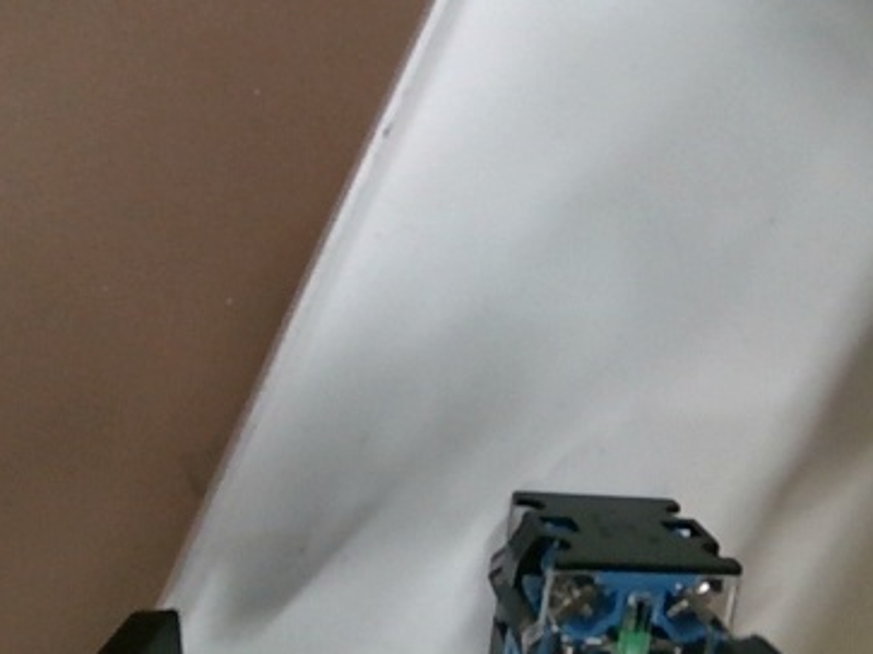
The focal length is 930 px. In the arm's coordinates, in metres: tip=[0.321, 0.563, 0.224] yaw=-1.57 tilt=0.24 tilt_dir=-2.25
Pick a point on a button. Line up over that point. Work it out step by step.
Button: pixel (614, 628)
Where the gripper would land: (451, 597)
Error right in the picture ~ 0.023 m
Error up in the picture ~ 0.010 m, after correcting for the viewing angle (in raw pixels, the point is below the landing spot)
Picture right, in the arm's axes = (cos(yaw), sin(yaw)) = (cos(-1.57), sin(-1.57)) = (0.001, -1.000)
Picture up, in the arm's axes = (-sin(yaw), cos(yaw)) = (1.000, 0.001)
Move = error right * picture right + error up * picture up = 0.023 * (0.001, -1.000) + 0.010 * (1.000, 0.001) = (0.010, -0.023) m
Goal = tip + move = (0.321, 0.563) + (0.010, -0.023) = (0.331, 0.540) m
Distance to move = sqrt(0.010**2 + (-0.023)**2) = 0.025 m
Lined up before the move (within 0.02 m)? 0.025 >= 0.02, so no
